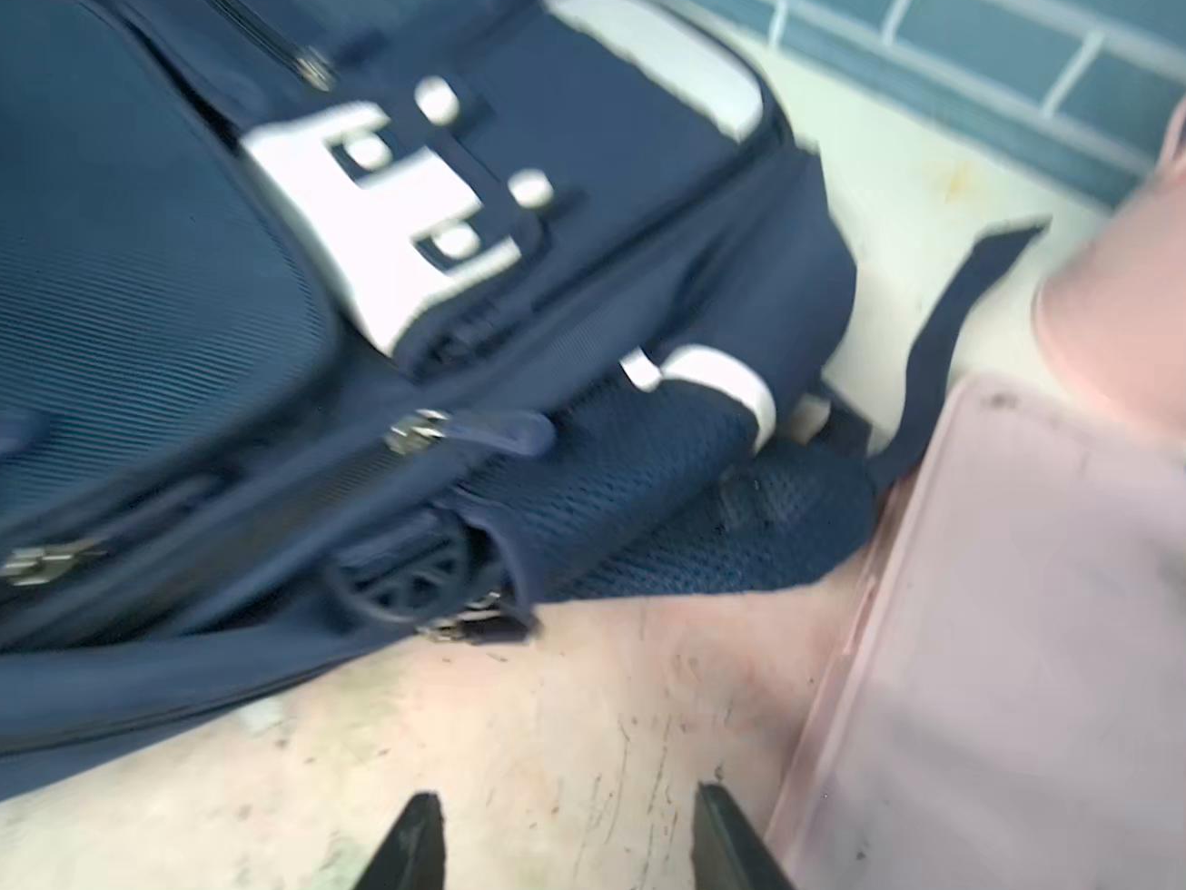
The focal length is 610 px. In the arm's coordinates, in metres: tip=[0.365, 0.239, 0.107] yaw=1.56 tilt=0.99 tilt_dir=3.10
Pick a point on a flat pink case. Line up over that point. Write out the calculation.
Flat pink case: pixel (1041, 655)
Going straight down, the gripper lands at: (539, 833)
Gap right in the image ≈ 0.144 m
Gap up in the image ≈ 0.040 m
Image right, in the arm's axes = (cos(yaw), sin(yaw)) = (cos(1.56), sin(1.56)) = (0.011, 1.000)
Image up, in the arm's axes = (-sin(yaw), cos(yaw)) = (-1.000, 0.011)
Move = gap right * image right + gap up * image up = 0.144 * (0.011, 1.000) + 0.040 * (-1.000, 0.011) = (-0.038, 0.144) m
New position = tip + move = (0.365, 0.239) + (-0.038, 0.144) = (0.327, 0.383) m
Length of the move = sqrt((-0.038)^2 + 0.144^2) = 0.149 m
Lined up before moving (within 0.02 m)? 0.149 >= 0.02, so no
